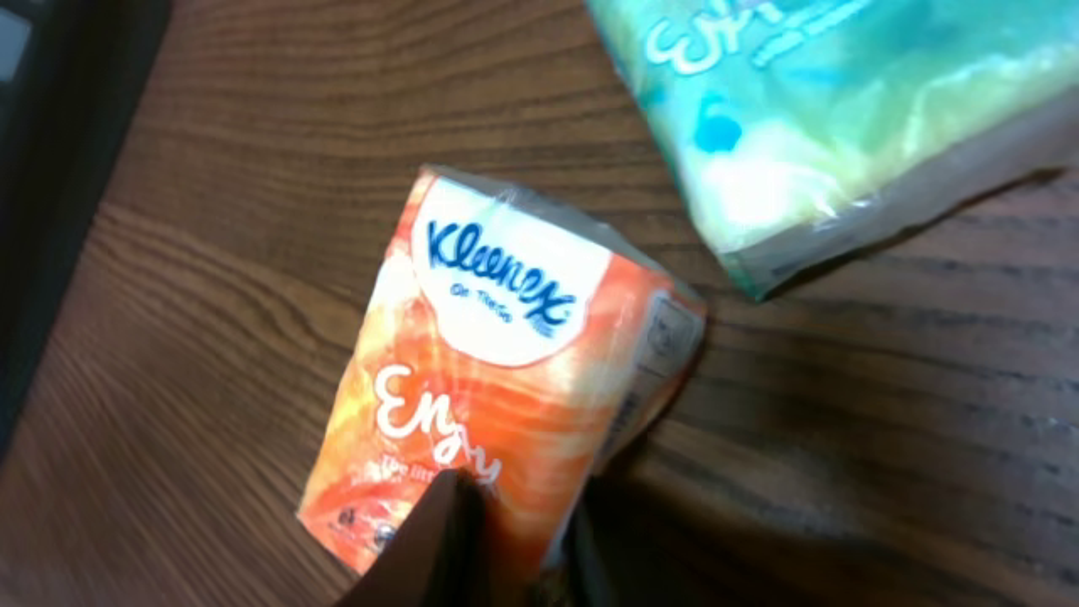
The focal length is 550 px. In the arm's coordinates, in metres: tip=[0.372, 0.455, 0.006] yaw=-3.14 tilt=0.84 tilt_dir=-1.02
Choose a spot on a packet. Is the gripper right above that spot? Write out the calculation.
Packet: pixel (533, 329)
Spot straight below the gripper: (533, 502)
Gap right in the image ≈ 0.009 m
Gap up in the image ≈ 0.027 m
Image right, in the arm's axes = (cos(yaw), sin(yaw)) = (cos(-3.14), sin(-3.14)) = (-1.000, -0.002)
Image up, in the arm's axes = (-sin(yaw), cos(yaw)) = (0.002, -1.000)
Move = gap right × image right + gap up × image up = 0.009 × (-1.000, -0.002) + 0.027 × (0.002, -1.000) = (-0.009, -0.027) m
Target = tip + move = (0.372, 0.455) + (-0.009, -0.027) = (0.363, 0.428) m
Length of the move = √((-0.009)² + (-0.027)²) = 0.028 m
Lined up (within 0.02 m)? 0.028 ≥ 0.02, so no
